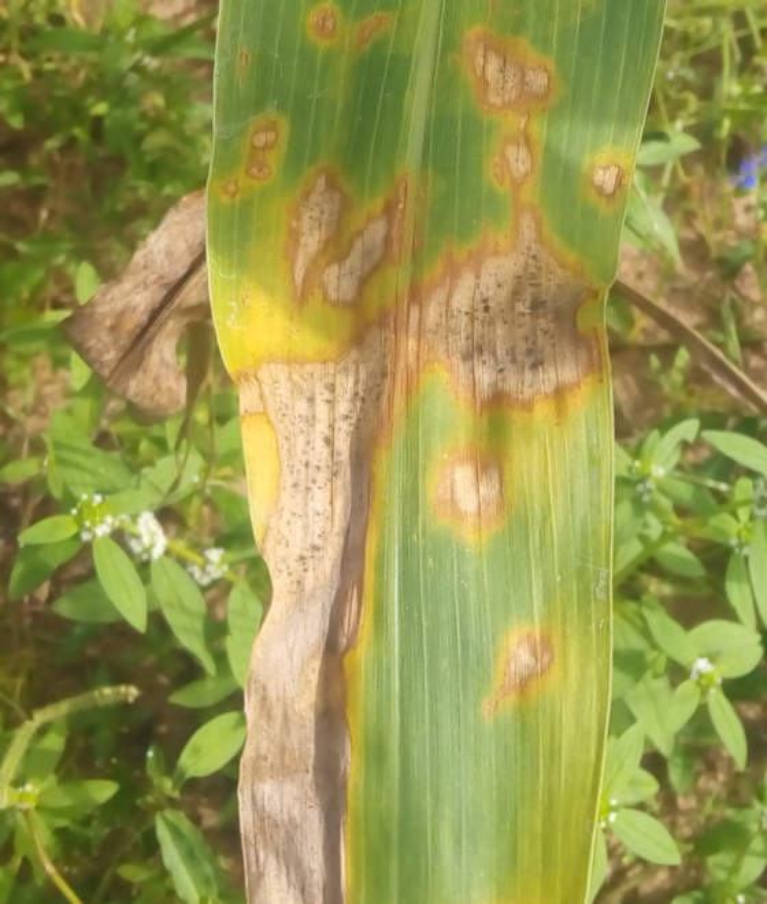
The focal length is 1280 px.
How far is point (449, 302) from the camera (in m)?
0.268
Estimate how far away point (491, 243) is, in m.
0.267
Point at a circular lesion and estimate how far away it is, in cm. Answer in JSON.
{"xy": [470, 493], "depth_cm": 26.3}
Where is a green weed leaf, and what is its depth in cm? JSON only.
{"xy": [182, 607], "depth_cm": 30.6}
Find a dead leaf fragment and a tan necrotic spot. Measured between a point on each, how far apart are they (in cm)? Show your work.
Dead leaf fragment: pixel (149, 314), depth: about 27.9 cm
Tan necrotic spot: pixel (506, 322), depth: about 26.9 cm
Gap in the image plane: about 7.7 cm
Depth gap = 27.9 - 26.9 = 1.0 cm
Straight-line distance = sqrt(gap in the image plane^2 + depth gap^2) = sqrt(7.7^2 + 1.0^2) = 7.8 cm
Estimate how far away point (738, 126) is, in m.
0.406
